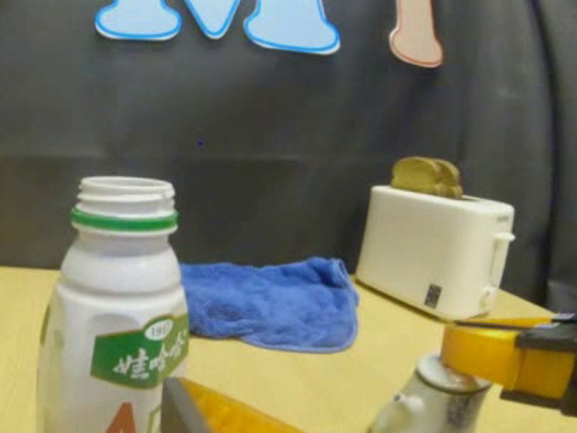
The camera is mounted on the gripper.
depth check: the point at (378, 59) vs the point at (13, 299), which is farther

point at (378, 59)

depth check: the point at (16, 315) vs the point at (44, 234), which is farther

point at (44, 234)

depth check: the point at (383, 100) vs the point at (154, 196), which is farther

point at (383, 100)

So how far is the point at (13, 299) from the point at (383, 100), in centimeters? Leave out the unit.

67.3

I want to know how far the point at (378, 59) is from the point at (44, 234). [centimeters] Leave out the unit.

64.0

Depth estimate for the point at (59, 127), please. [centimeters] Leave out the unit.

52.8

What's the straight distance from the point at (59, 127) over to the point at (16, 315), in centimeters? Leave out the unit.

29.0

